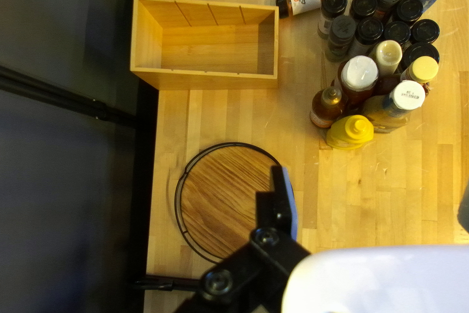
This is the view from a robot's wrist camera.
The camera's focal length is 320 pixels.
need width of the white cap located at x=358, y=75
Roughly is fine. 6 centimeters.
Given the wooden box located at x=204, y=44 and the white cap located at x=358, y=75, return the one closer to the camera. The white cap.
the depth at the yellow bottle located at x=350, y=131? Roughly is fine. 52 centimeters.
